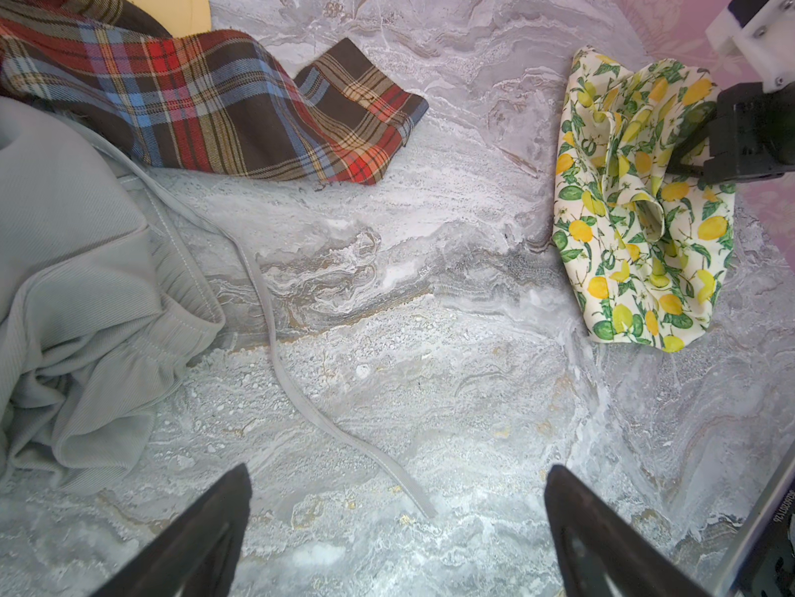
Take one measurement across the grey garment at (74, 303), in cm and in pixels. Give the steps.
Actual size: about 18.6 cm
Edges: (74, 132), (74, 491)
Apparent size = 491 - 132 = 359 px
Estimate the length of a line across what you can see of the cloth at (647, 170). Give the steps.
Actual size: about 28.6 cm
Edges: (636, 342), (654, 63)
Apparent size = sqrt((654 - 636)^2 + (342 - 63)^2) = 280 px
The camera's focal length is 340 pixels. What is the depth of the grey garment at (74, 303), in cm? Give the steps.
Depth = focal length * actual size / apparent size = 340 * 18.6 / 359 = 17.6 cm
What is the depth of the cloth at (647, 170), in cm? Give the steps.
Depth = focal length * actual size / apparent size = 340 * 28.6 / 280 = 34.7 cm
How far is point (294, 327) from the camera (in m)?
0.251
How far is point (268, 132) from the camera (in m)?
0.239
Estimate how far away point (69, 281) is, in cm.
16.5
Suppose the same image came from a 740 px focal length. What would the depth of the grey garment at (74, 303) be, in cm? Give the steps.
Depth = focal length * actual size / apparent size = 740 * 18.6 / 359 = 38.3 cm
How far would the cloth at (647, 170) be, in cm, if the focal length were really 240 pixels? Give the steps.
Depth = focal length * actual size / apparent size = 240 * 28.6 / 280 = 24.5 cm
